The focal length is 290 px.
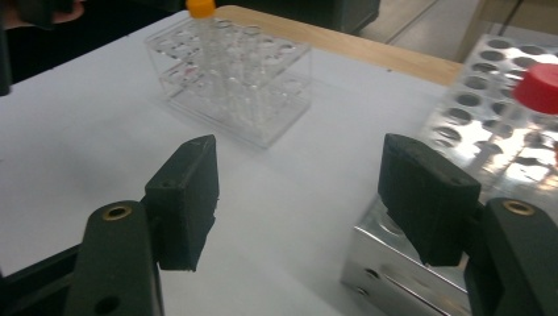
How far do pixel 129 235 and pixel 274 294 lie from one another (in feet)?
0.496

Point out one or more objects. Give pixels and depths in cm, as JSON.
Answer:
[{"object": "metal rack", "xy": [475, 111], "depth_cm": 18.8}]

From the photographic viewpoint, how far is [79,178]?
0.268 m

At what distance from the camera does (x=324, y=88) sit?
342 mm

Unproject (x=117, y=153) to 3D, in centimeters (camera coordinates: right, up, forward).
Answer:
(-16.3, 0.4, 28.8)

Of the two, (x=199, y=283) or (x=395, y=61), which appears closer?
(x=199, y=283)

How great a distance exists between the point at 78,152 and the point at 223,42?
0.620 ft

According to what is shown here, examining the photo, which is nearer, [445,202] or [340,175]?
[445,202]

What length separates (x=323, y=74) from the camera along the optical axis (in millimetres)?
363

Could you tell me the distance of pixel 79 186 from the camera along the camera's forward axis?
0.857 feet

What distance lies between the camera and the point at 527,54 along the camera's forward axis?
230 millimetres

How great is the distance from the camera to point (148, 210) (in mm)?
71

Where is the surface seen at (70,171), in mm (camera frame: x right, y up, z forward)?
(-201, -14, 274)

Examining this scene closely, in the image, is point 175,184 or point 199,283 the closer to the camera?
point 175,184

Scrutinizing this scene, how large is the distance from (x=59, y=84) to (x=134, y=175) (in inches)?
8.99

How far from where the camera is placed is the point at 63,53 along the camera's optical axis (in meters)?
0.544

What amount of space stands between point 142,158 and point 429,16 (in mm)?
2440

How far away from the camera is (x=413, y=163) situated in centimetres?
8.3
